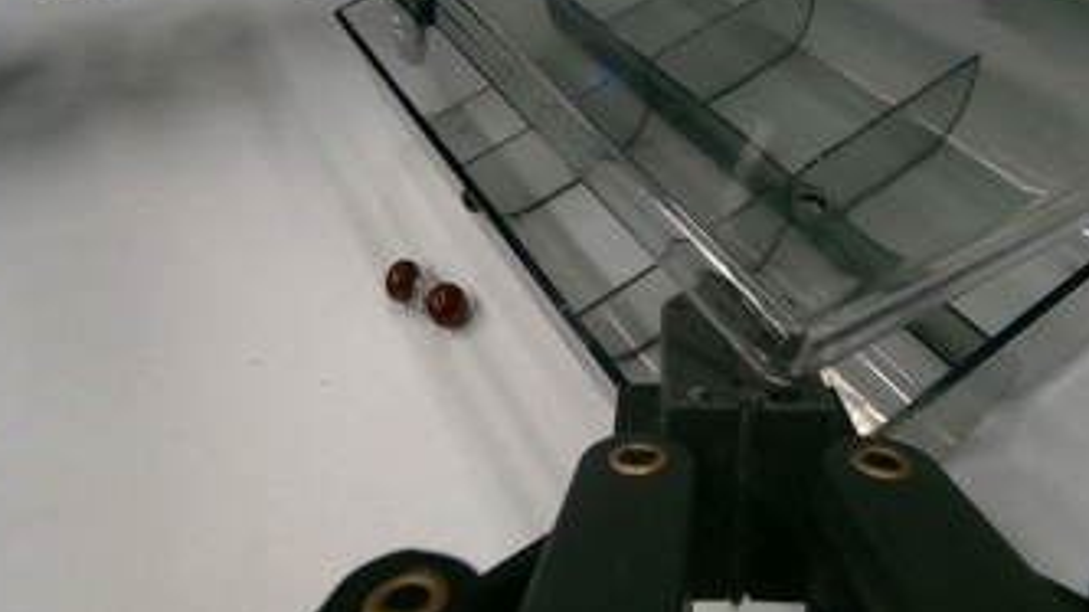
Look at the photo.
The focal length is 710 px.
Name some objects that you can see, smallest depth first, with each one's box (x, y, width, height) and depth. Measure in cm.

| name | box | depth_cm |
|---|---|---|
| dark red bead | [425, 285, 43, 42] | 17.9 |
| dark red bead | [386, 259, 36, 45] | 18.8 |

